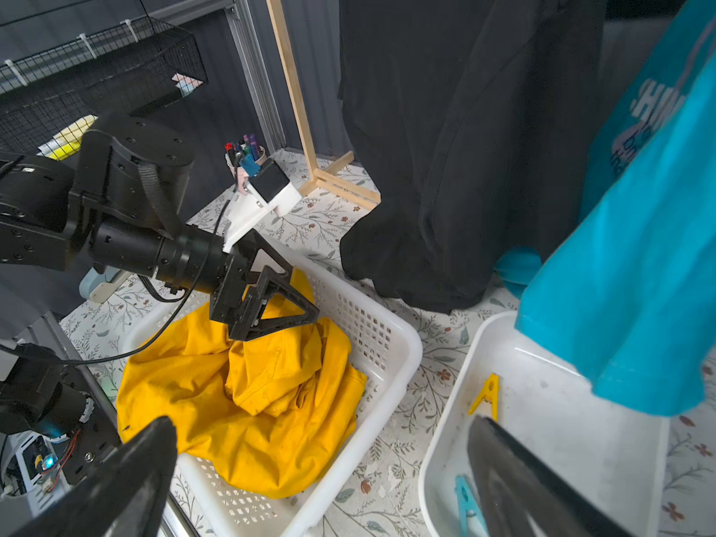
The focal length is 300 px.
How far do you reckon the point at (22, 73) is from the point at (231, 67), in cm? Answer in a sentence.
Measured point to point, the point at (22, 73) and the point at (231, 67) are 44.1cm apart.
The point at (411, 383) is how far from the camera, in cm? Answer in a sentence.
The point at (411, 383) lies at roughly 42.8cm from the camera.
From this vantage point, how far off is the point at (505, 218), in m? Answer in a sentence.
Seen from the camera, the point at (505, 218) lies at a depth of 0.306m.
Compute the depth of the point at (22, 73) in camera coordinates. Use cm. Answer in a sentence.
In camera coordinates, the point at (22, 73) has a depth of 43.7cm.
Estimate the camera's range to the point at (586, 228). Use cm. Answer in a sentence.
The point at (586, 228) has a depth from the camera of 18.8cm.
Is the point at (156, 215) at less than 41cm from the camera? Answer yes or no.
yes
